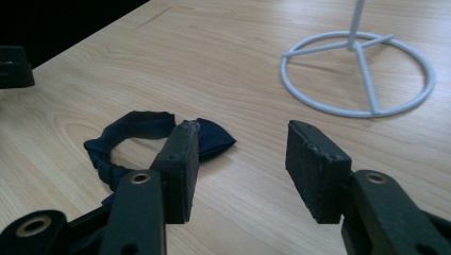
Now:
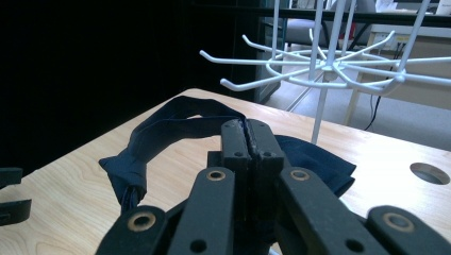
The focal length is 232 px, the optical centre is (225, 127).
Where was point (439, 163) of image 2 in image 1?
out of view
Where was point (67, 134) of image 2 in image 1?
hidden
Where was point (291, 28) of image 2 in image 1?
out of view
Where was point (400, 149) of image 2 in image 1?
out of view
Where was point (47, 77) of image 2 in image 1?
out of view
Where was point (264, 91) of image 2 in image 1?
out of view
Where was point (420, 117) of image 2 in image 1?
out of view
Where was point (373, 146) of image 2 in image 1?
out of view
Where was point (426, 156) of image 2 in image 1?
out of view
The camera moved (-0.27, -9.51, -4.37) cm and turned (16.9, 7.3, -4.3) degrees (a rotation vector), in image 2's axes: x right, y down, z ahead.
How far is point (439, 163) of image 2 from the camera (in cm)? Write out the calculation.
Match in image 1: out of view, so can't triangulate
Estimated depth ≈ 38.2 cm
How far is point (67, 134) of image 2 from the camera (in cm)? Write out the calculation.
Match in image 1: hidden, so can't triangulate
Estimated depth ≈ 100.1 cm
